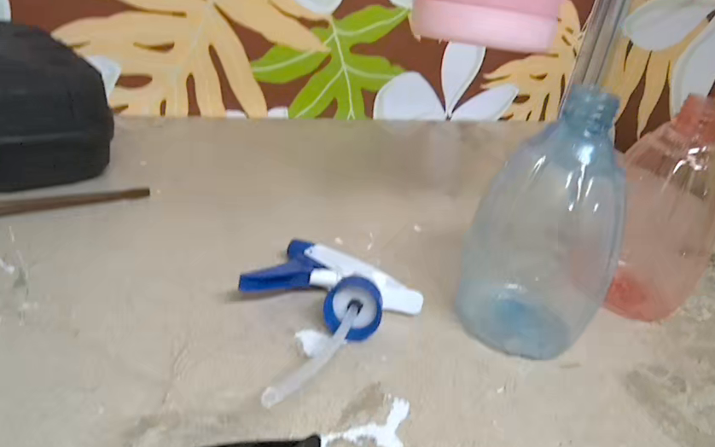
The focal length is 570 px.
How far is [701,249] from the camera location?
365mm

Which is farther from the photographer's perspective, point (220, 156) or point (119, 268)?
point (220, 156)

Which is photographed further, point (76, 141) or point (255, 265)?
point (76, 141)

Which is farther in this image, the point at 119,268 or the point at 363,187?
the point at 363,187

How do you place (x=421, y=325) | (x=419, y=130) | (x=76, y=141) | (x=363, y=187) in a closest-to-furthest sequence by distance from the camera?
(x=421, y=325), (x=76, y=141), (x=363, y=187), (x=419, y=130)

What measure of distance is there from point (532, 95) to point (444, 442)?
0.668 m

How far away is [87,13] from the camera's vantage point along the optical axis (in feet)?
1.752

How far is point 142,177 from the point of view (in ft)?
1.439

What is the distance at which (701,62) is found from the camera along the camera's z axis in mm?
716

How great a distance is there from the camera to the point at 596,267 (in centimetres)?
29.6

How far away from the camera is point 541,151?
29.9 cm

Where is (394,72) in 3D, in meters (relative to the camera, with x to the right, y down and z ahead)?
(0.048, -0.159, 0.705)

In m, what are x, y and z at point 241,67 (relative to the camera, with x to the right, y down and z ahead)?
(-0.112, -0.140, 0.616)

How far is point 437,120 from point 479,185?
0.237 metres

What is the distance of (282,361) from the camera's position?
28.9 centimetres

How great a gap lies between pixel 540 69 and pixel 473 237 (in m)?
0.558

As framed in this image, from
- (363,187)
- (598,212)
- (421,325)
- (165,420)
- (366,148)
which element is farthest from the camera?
(366,148)

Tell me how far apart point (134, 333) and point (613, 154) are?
0.257 m

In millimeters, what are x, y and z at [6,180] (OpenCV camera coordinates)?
(-210, -21, 374)

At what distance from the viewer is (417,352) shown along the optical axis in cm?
31.2

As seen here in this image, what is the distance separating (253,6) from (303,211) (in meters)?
0.250

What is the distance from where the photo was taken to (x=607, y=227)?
29.1cm

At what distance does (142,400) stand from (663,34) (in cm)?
76.8
